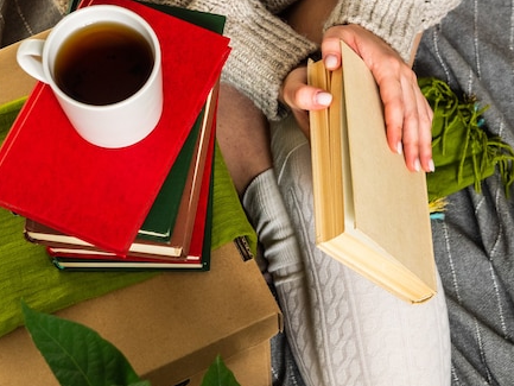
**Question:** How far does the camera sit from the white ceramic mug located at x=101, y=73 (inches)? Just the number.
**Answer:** 29.0

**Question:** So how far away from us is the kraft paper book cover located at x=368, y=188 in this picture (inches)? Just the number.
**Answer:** 32.4

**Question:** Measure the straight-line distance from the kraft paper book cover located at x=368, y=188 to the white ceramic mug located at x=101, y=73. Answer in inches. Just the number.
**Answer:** 8.2

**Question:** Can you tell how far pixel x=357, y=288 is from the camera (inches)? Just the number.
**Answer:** 39.7

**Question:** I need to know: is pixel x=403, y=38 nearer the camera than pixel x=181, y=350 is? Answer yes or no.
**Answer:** no

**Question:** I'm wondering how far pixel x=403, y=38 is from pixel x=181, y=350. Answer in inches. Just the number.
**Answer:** 13.4

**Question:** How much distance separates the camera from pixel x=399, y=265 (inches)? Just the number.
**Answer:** 33.3

